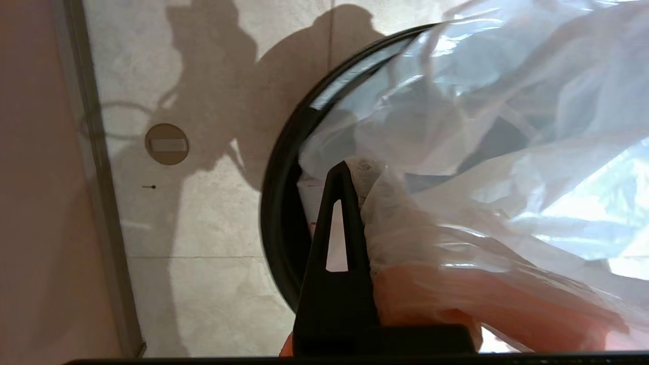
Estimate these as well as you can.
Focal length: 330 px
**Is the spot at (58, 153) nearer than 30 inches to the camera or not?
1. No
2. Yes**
2

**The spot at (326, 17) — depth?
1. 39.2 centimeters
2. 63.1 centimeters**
1

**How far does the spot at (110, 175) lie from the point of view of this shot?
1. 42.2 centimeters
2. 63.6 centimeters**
1

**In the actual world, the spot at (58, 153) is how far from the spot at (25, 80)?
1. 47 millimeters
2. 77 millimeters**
2

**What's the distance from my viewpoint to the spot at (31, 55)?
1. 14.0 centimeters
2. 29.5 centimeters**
2

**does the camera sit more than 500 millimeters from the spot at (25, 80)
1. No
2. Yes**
1

